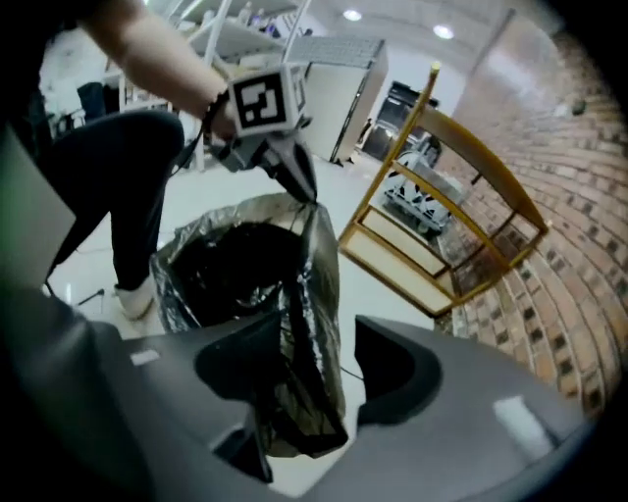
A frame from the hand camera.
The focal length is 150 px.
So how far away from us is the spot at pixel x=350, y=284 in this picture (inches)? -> It's 24.0 inches away.
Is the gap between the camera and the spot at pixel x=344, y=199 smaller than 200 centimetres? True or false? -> true
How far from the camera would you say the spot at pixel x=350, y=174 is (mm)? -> The spot at pixel x=350, y=174 sits about 1798 millimetres away.
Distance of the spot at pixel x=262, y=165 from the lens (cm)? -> Somewhere near 17.2 centimetres.
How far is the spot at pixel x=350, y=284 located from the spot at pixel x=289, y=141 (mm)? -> Looks like 564 millimetres.
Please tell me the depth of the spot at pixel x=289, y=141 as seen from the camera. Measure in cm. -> 16.7 centimetres, roughly.
